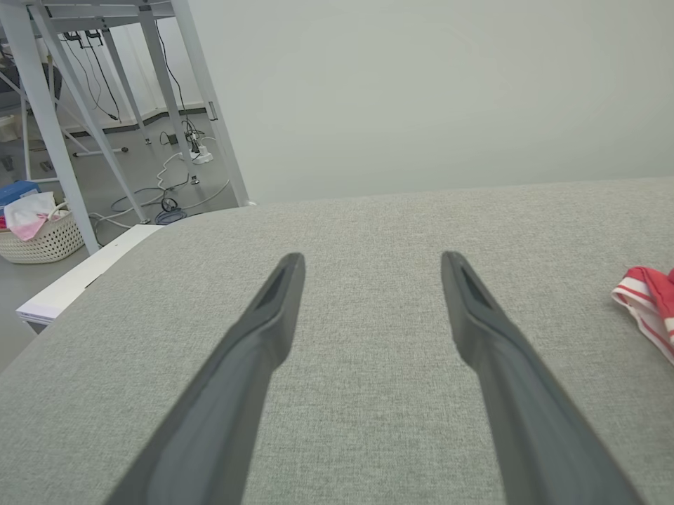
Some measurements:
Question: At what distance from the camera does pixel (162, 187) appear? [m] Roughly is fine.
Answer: 1.65

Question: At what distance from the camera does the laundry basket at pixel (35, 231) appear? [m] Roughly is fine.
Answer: 1.13

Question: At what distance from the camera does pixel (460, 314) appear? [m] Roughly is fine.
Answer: 0.09

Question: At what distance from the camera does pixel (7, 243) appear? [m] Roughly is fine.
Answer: 1.18

